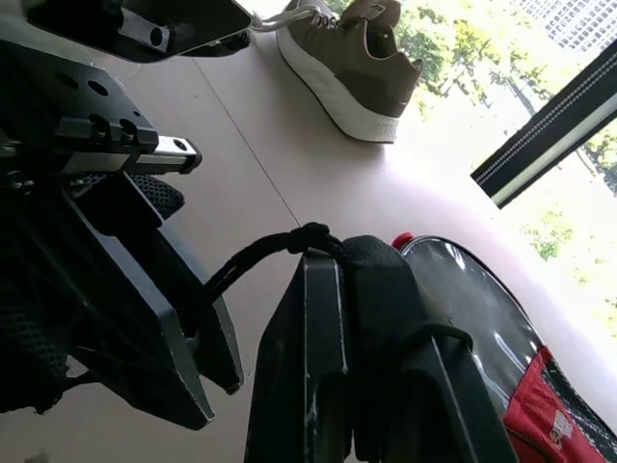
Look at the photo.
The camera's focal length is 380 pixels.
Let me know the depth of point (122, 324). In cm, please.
9.1
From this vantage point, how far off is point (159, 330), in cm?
9.1
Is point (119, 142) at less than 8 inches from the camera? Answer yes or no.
Yes.
